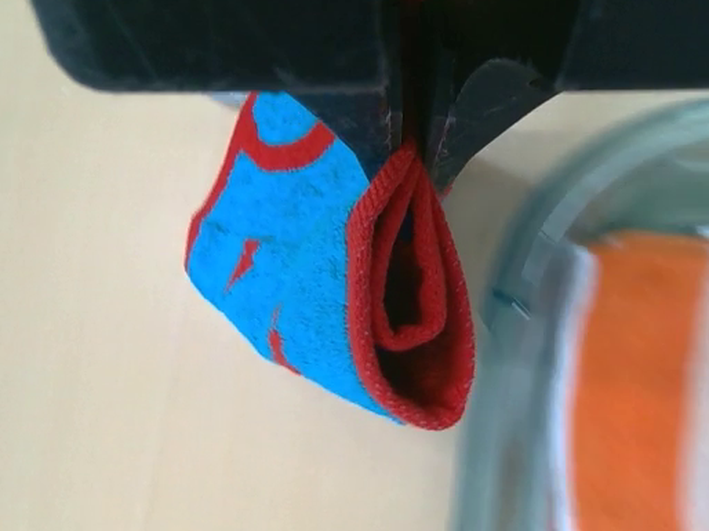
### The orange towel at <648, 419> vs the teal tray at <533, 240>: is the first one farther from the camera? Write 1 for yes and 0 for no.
0

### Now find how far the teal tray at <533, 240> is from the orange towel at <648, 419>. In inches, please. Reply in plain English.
Estimated: 3.7 in.

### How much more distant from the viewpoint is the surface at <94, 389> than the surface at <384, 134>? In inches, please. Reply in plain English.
Roughly 10.9 in farther from the camera.

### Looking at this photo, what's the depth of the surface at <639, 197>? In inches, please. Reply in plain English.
9.7 in, roughly.

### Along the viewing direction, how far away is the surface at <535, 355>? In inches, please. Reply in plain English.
9.3 in, roughly.

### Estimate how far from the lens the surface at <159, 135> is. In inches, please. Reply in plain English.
About 14.1 in from the camera.

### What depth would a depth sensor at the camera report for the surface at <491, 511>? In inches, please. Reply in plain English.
Approximately 8.7 in.

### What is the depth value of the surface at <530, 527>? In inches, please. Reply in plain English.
The camera is 8.8 in from the surface at <530, 527>.

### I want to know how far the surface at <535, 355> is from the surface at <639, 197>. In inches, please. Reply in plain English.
Close to 3.6 in.

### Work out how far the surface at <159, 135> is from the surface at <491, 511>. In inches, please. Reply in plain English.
Straight line: 11.7 in.

